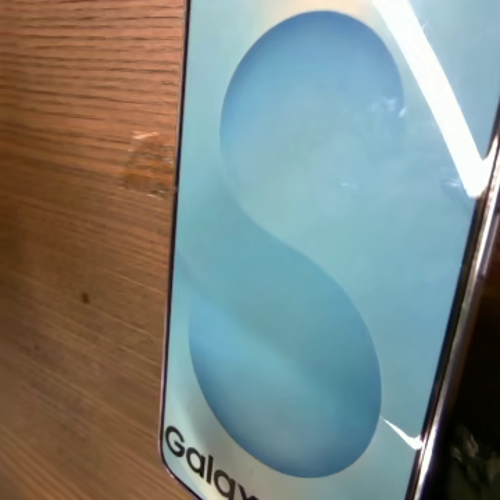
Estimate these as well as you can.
**Does the end effector need a leftward or rightward shift to align with the phone near <356, 96>? Tell me briefly.**
right

**Estimate the camera's range to the phone near <356, 96>. Answer in a sentence.**
I'd say 3.1 inches.

**In the wrist image, what vertical offset does the phone near <356, 96> have from the end effector's pointing axis? Answer in a sentence.**
I'd say 2.5 inches up.

